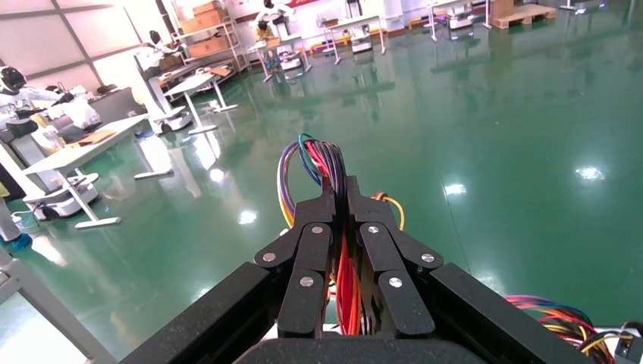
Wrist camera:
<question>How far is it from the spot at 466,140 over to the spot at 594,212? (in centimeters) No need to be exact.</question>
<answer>~102 centimeters</answer>
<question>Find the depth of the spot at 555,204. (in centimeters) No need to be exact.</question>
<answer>~183 centimeters</answer>
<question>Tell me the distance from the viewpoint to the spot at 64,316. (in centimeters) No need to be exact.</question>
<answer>~70 centimeters</answer>
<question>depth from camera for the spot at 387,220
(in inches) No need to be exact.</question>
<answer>~5 inches</answer>
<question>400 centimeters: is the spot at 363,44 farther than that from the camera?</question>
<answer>yes</answer>
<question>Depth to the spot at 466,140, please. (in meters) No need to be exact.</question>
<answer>~2.56 meters</answer>
